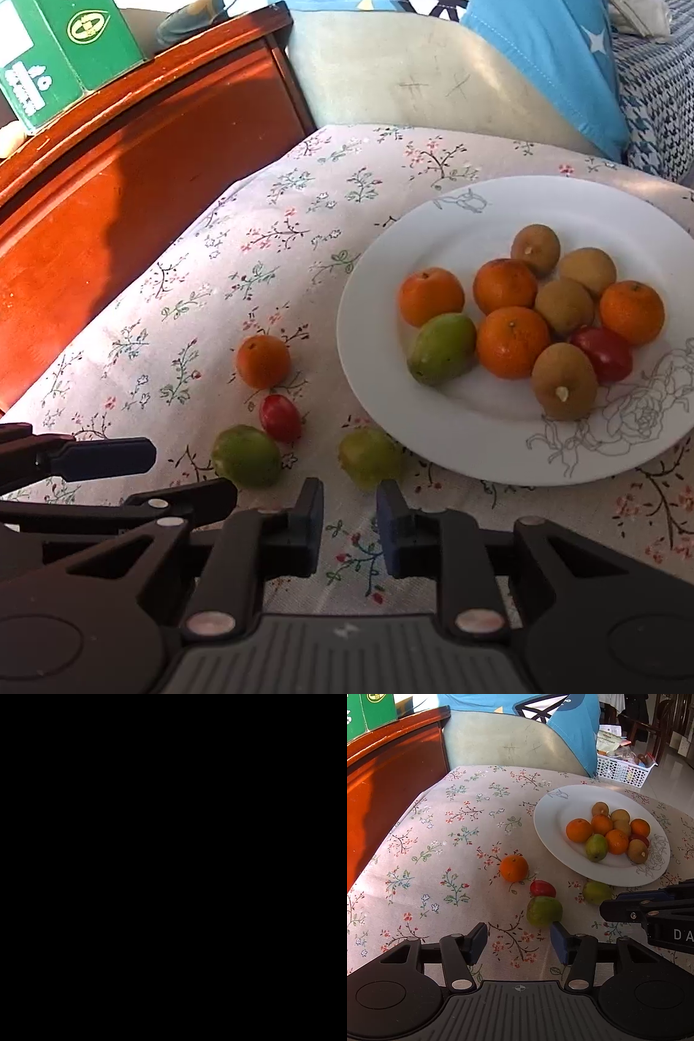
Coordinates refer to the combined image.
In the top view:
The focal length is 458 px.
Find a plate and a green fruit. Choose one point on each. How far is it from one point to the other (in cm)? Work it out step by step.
Plate: at (617, 424), depth ~ 15.9 cm
Green fruit: at (371, 458), depth ~ 18.5 cm
Offset in the image plane ~ 9.9 cm
Depth offset = 18.5 - 15.9 = 2.6 cm
Straight-line distance = sqrt(offset in the image plane**2 + depth offset**2) = sqrt(9.9**2 + 2.6**2) = 10.2 cm
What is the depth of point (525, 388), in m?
0.191
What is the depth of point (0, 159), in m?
0.322
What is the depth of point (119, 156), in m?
0.337
